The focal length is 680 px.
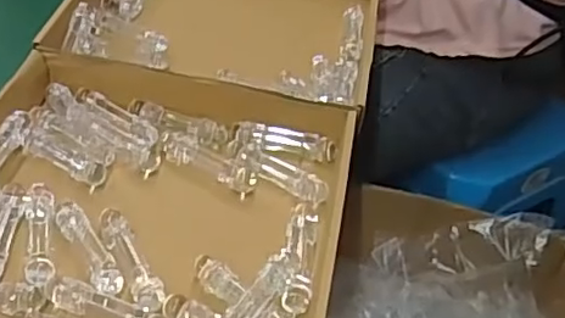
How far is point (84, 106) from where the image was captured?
0.620 m

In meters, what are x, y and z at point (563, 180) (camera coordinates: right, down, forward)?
(0.427, 0.031, 1.143)

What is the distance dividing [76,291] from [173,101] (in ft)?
0.721

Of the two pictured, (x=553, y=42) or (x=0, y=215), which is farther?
(x=553, y=42)

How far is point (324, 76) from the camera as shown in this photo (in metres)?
0.695

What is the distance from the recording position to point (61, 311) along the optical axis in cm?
48.4

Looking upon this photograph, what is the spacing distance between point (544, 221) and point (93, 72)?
0.460 meters

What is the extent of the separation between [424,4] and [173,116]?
0.437 meters

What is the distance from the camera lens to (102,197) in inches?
22.63

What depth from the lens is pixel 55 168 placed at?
0.582 m

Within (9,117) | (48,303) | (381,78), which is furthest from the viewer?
(381,78)

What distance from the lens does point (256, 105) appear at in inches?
24.78

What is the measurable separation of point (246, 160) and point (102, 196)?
0.130 m

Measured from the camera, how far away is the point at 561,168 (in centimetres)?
112.5

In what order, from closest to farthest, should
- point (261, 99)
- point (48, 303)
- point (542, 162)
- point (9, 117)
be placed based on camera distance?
point (48, 303) → point (9, 117) → point (261, 99) → point (542, 162)

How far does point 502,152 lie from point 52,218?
0.674 metres

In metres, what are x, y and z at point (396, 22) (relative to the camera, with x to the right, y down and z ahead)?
(0.148, -0.184, 0.943)

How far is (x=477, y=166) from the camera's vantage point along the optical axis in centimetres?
100.3

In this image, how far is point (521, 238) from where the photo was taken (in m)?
0.705

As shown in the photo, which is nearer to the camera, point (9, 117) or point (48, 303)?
point (48, 303)

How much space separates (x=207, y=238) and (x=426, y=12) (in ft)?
1.650

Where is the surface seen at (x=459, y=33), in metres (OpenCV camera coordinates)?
(0.221, -0.162, 0.911)

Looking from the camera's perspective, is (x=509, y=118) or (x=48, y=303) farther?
(x=509, y=118)
